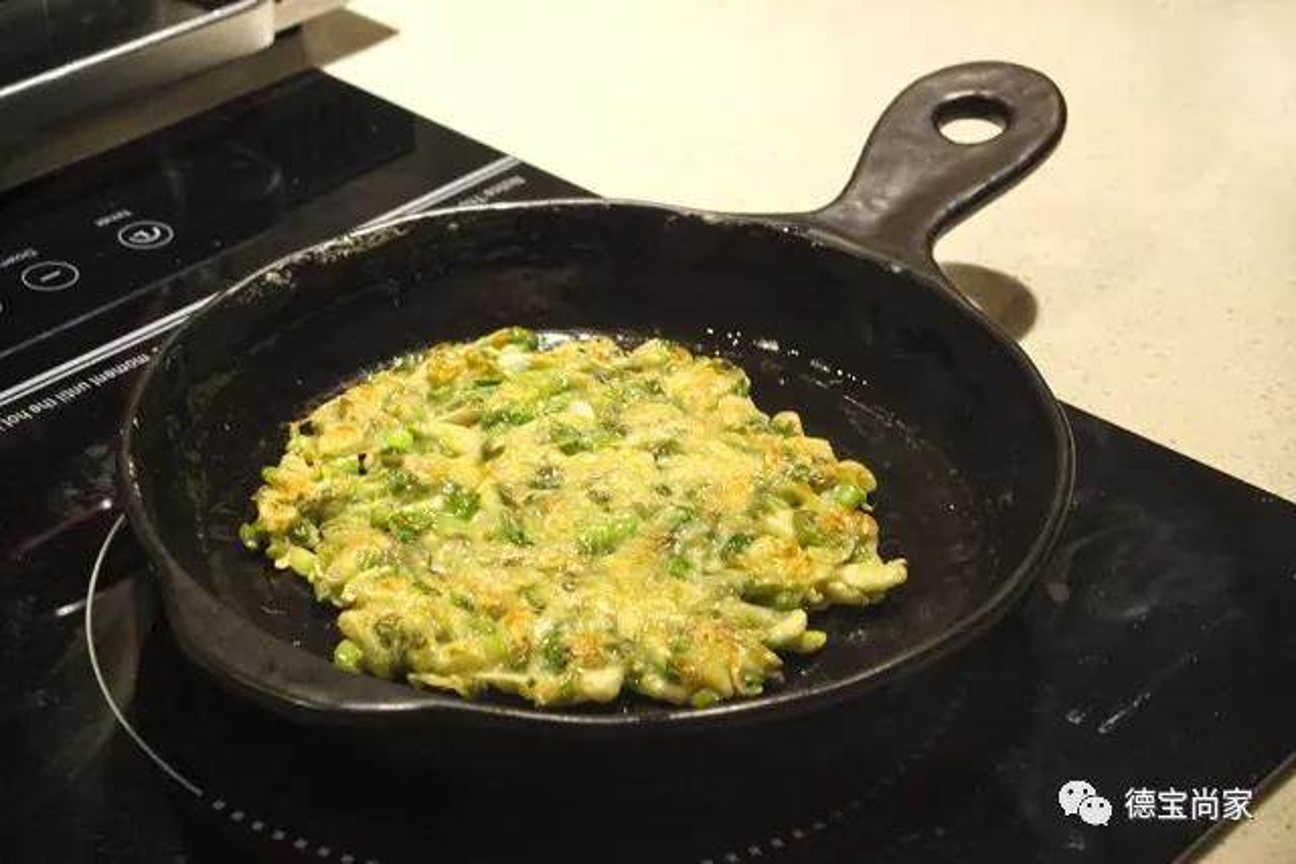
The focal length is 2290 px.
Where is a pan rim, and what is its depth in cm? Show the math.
Position in the image: (570, 717)
Opposite edges: (140, 539), (1072, 490)
Apparent size = √((1072 - 140)² + (539 - 490)²) = 933 px
True size ≈ 21.8 cm
Distance from the camera = focal length · true size / apparent size = 2290 · 21.8 / 933 = 53.5 cm
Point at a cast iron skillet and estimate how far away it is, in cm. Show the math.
Position in the image: (638, 282)
Opposite edges: (128, 492), (1003, 338)
Apparent size = √((1003 - 128)² + (492 - 338)²) = 888 px
True size ≈ 27.2 cm
Distance from the camera = focal length · true size / apparent size = 2290 · 27.2 / 888 = 70.1 cm
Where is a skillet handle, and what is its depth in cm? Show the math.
Position in the image: (940, 166)
Opposite edges: (841, 237), (1045, 77)
Apparent size = √((1045 - 841)² + (237 - 77)²) = 259 px
True size ≈ 8.2 cm
Distance from the camera = focal length · true size / apparent size = 2290 · 8.2 / 259 = 72.5 cm
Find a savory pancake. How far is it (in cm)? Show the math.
Position in the image: (572, 523)
Opposite edges: (256, 498), (900, 565)
Apparent size = √((900 - 256)² + (565 - 498)²) = 647 px
True size ≈ 18.2 cm
Distance from the camera = focal length · true size / apparent size = 2290 · 18.2 / 647 = 64.4 cm
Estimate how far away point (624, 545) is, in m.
0.63
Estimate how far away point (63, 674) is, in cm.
61.9
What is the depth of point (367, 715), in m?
0.53
